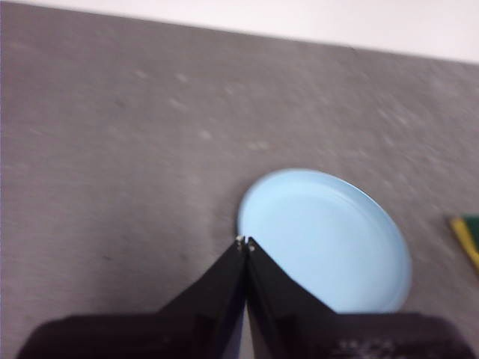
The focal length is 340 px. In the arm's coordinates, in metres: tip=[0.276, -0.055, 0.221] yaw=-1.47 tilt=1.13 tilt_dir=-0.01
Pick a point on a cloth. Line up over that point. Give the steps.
Cloth: at (468, 235)
Spot straight below the gripper: below the image
Gap right in the image ≈ 0.344 m
Gap up in the image ≈ 0.181 m
Image right, in the arm's axes = (cos(yaw), sin(yaw)) = (cos(-1.47), sin(-1.47)) = (0.101, -0.995)
Image up, in the arm's axes = (-sin(yaw), cos(yaw)) = (0.995, 0.101)
Move = gap right × image right + gap up × image up = 0.344 × (0.101, -0.995) + 0.181 × (0.995, 0.101) = (0.215, -0.324) m
Goal = tip + move = (0.276, -0.055) + (0.215, -0.324) = (0.491, -0.379) m
Length of the move = √(0.215² + (-0.324)²) = 0.389 m
Lined up to begin with (within 0.02 m)? 0.389 ≥ 0.02, so no
